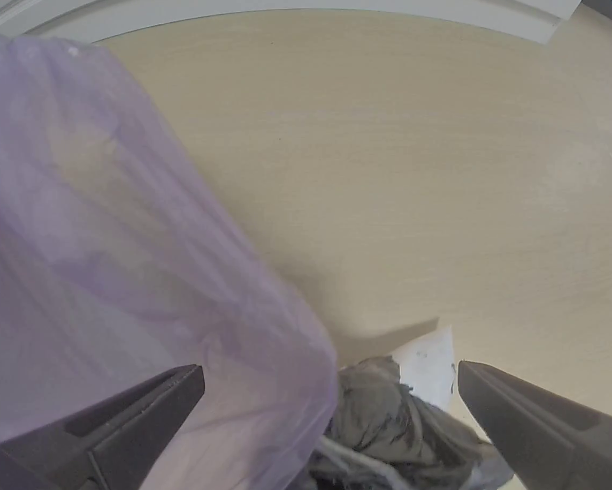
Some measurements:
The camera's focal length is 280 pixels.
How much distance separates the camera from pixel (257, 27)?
14.9 in.

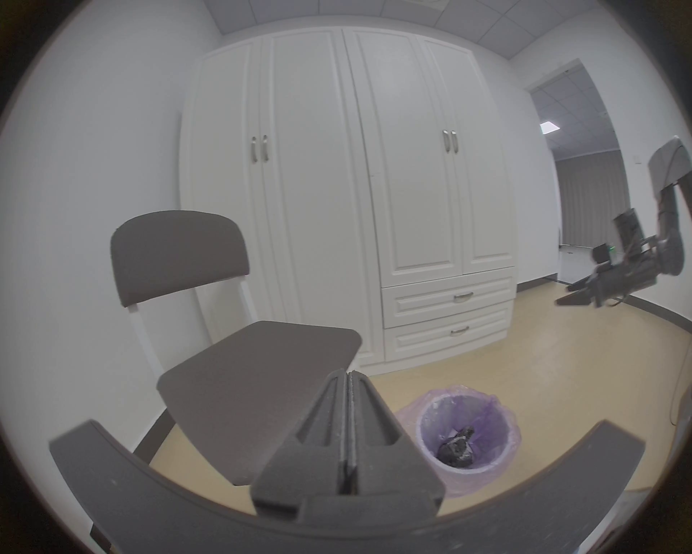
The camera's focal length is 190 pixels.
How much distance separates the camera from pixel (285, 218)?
26.1 in.

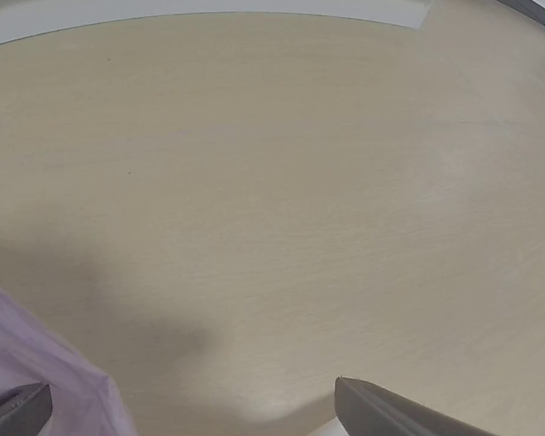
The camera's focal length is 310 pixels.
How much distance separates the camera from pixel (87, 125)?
10.7 in.

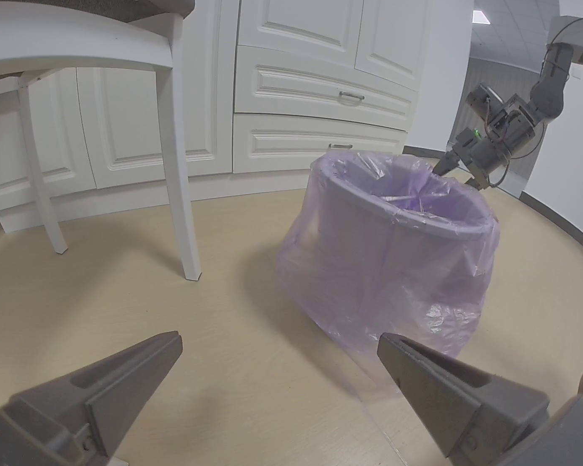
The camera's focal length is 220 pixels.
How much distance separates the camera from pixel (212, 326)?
12.4 in.

